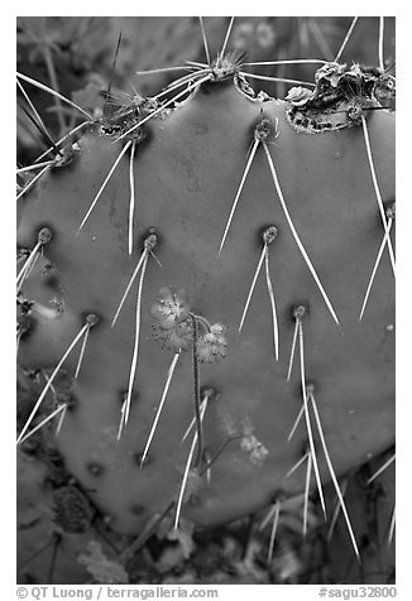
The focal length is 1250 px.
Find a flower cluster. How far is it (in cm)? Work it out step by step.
Location: (183, 327)
Opposite edges: (156, 302), (223, 357)
Span in pixels = sqrt((223 - 156)^2 + (357 - 302)^2) = 87 px
Physical span: about 3.8 cm
Depth = focal length * physical span / span in pixels = 1250 * 3.8 / 87 = 54.6 cm
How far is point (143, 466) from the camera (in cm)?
66.9
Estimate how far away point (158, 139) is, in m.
0.575
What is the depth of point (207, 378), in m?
0.631
